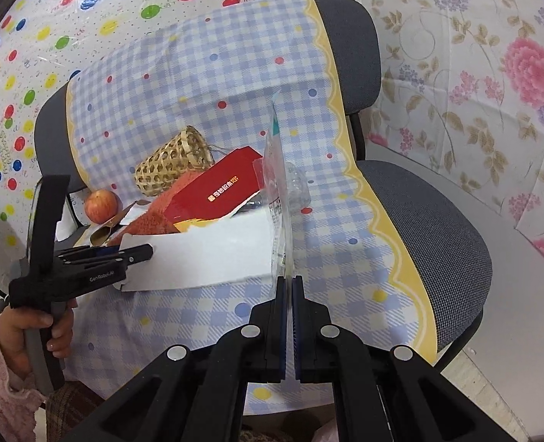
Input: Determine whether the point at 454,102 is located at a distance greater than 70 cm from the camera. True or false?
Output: False.
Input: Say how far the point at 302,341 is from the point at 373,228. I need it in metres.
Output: The distance of the point at 302,341 from the point at 373,228 is about 0.211 m.
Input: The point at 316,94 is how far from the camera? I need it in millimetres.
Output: The point at 316,94 sits 373 mm from the camera.
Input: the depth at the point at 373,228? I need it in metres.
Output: The estimated depth of the point at 373,228 from the camera is 0.254 m.
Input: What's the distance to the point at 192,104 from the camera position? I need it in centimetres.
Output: In camera coordinates, the point at 192,104 has a depth of 37.5 cm.
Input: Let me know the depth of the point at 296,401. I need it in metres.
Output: The point at 296,401 lies at roughly 0.155 m from the camera.
